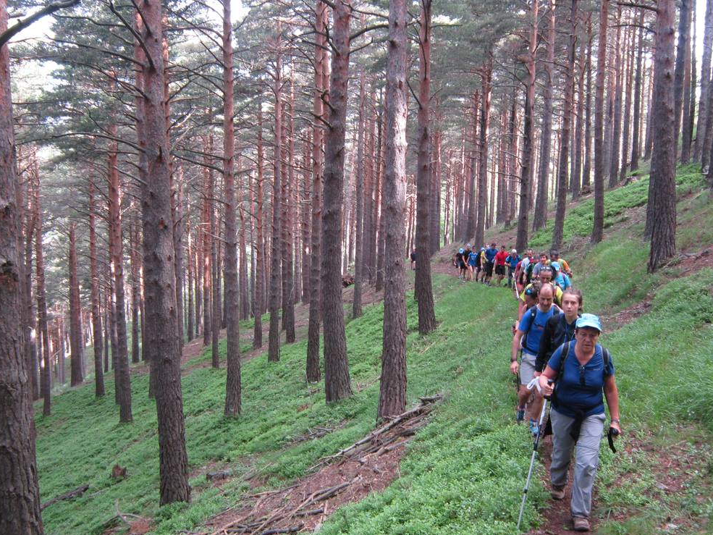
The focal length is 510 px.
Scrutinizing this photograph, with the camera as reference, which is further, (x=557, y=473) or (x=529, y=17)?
(x=529, y=17)

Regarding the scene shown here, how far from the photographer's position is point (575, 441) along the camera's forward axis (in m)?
4.67

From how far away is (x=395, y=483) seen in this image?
18.9 ft

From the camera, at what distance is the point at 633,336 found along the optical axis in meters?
8.05

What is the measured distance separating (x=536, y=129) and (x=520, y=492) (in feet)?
139

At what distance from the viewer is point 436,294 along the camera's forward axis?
817 inches

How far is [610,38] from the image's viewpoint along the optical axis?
32.1 meters

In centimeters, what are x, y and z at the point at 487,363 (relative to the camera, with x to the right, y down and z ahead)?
(241, 176, 933)

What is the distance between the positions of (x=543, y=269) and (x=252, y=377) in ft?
41.6

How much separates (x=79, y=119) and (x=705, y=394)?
15.6 m

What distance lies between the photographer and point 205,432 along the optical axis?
12.9 metres

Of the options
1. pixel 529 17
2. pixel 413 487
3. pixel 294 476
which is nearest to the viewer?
pixel 413 487

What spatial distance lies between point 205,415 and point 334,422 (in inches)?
264

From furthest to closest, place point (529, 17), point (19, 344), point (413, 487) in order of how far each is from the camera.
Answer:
point (529, 17) → point (413, 487) → point (19, 344)

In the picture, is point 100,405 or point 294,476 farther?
point 100,405

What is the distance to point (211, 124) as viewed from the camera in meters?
13.1

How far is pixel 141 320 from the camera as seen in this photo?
118ft

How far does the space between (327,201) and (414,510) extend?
6823 mm

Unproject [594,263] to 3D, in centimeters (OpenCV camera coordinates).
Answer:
(698, -10, 1489)

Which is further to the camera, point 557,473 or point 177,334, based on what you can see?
point 177,334

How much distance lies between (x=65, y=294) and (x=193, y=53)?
98.9 ft

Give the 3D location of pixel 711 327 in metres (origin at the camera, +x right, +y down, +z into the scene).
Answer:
(5.14, 0.87, 7.32)

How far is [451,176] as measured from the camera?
50.6m
